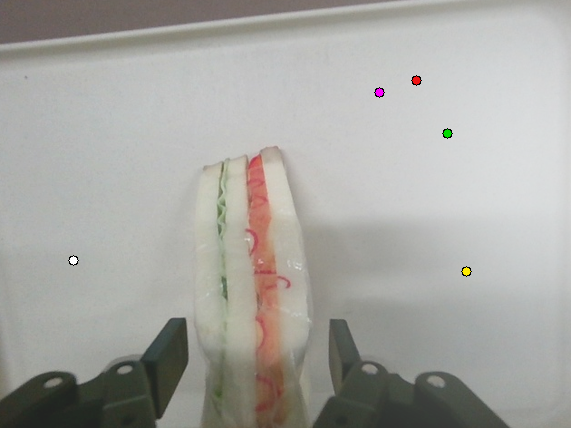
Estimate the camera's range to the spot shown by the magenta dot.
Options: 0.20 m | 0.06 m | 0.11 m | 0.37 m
0.20 m
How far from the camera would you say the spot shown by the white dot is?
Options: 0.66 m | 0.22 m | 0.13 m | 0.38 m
0.22 m
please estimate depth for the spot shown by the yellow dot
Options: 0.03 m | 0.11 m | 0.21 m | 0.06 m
0.21 m
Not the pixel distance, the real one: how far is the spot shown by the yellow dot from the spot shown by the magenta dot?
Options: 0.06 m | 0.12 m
0.12 m
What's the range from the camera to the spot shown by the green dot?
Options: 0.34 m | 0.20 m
0.20 m
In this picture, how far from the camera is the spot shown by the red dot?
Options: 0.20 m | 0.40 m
0.20 m
